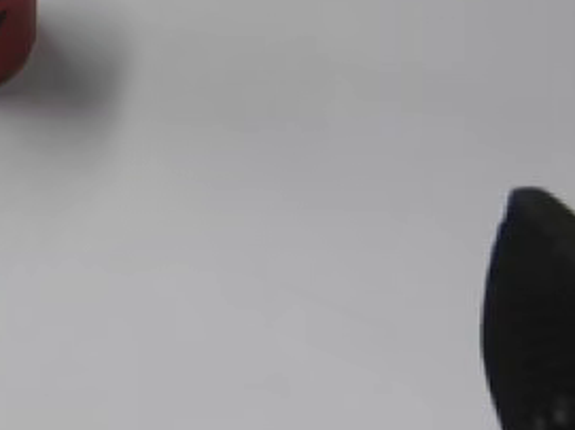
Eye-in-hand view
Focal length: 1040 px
Find the distance between point (18, 115) and the camera. Measure in centimeters.
39.1 cm
Which one is farther, camera-wise: point (81, 416) or point (327, 134)?
Point (327, 134)
Is it point (253, 119) or point (179, 375) that's closer to the camera?
Point (179, 375)
what depth is point (39, 295) at
Measure in centimeters.
35.7 cm
